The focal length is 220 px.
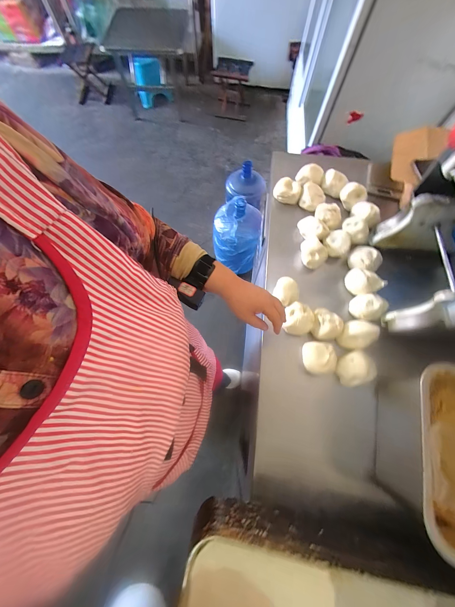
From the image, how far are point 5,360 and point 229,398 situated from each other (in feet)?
3.85

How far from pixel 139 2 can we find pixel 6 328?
2620 millimetres

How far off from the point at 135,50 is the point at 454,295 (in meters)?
2.35

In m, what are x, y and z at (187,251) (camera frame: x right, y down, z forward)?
(-0.071, -0.092, 0.386)

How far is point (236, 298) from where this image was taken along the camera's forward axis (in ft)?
1.29

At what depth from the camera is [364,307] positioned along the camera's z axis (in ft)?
1.71

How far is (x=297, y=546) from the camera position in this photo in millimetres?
309

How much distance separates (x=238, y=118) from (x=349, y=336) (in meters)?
2.31

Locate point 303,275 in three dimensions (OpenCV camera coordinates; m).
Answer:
(0.286, -0.106, 0.824)

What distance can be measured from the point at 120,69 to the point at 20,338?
249.8cm

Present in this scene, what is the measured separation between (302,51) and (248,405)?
9.097 feet

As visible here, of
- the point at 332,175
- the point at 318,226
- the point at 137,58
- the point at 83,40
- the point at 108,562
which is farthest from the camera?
the point at 83,40

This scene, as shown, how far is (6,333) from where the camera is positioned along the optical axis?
0.14 m

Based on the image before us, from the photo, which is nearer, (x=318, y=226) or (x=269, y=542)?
(x=269, y=542)

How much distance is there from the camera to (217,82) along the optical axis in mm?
1854

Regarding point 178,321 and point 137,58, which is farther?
point 137,58

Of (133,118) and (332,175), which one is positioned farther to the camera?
(133,118)

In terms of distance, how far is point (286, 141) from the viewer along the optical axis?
194.3cm

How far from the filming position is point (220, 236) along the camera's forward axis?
3.836 feet

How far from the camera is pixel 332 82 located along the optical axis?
4.036ft

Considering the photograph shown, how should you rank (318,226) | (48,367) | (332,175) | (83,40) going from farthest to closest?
(83,40) > (332,175) > (318,226) > (48,367)

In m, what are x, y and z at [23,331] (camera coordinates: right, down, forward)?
(-0.141, 0.019, 0.151)

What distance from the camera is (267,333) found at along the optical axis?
1.968 ft
